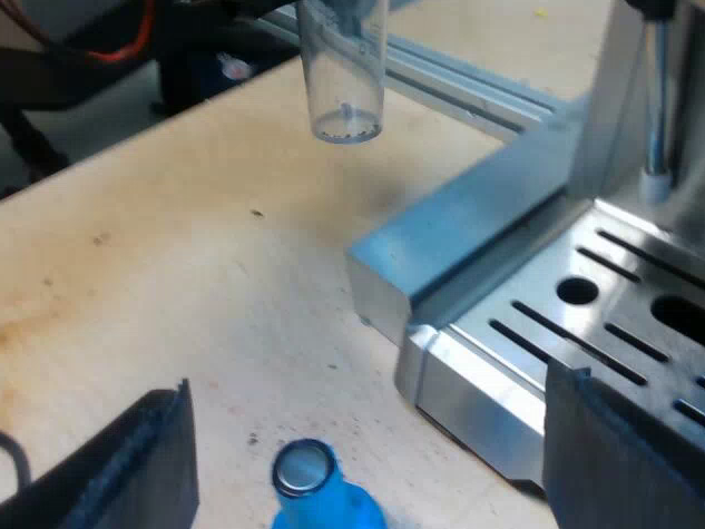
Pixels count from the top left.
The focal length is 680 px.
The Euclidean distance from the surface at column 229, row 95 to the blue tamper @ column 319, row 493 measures 43.2 cm.
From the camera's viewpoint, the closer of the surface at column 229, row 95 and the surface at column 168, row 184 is the surface at column 168, row 184.
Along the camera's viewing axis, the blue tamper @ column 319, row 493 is 23.9 cm out.
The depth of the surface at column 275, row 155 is 52.0 cm.
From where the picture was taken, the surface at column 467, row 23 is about 63.1 cm away.
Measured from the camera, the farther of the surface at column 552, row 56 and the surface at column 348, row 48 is the surface at column 552, row 56.
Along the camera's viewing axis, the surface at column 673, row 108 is 29.3 cm out.
